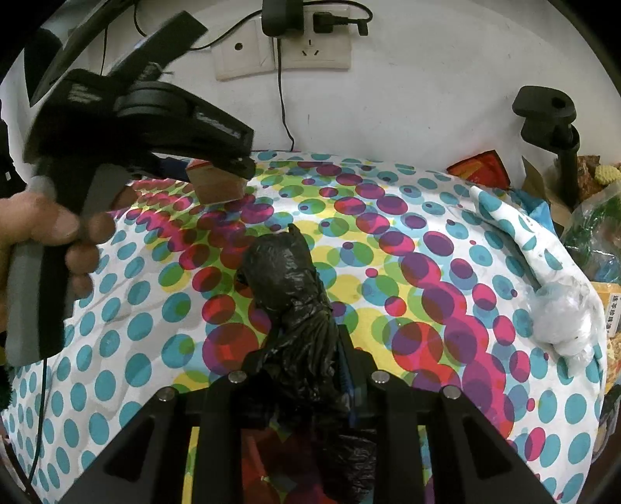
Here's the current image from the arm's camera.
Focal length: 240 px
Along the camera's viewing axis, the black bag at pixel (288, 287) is 11.0 cm out.
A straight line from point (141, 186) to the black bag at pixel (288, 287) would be 33.3 cm long.
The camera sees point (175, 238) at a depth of 19.8 cm.
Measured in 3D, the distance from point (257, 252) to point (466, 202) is 22.8 cm.
